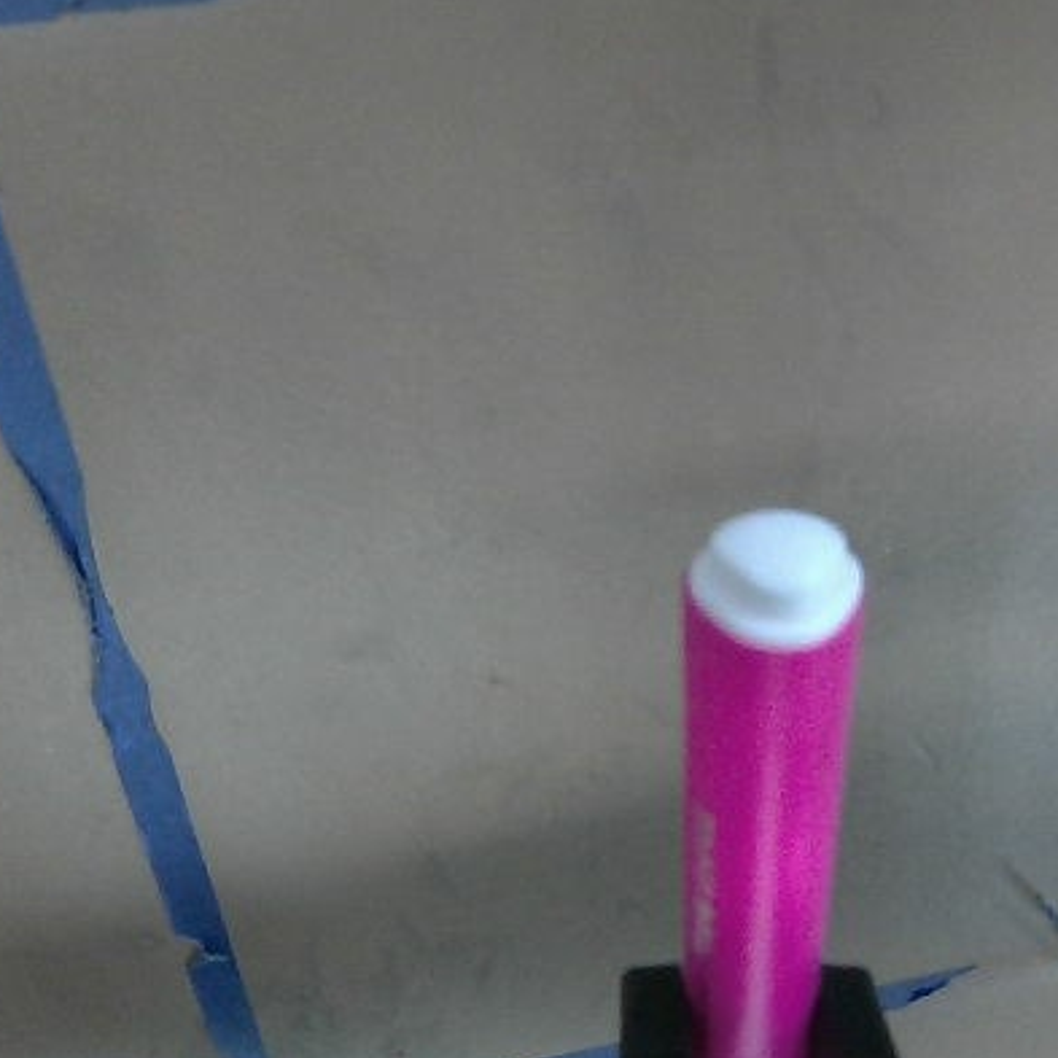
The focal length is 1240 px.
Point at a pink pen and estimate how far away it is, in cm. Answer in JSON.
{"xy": [776, 582], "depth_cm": 9.5}
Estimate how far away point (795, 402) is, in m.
0.222
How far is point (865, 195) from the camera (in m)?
0.205
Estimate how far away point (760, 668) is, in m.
0.097
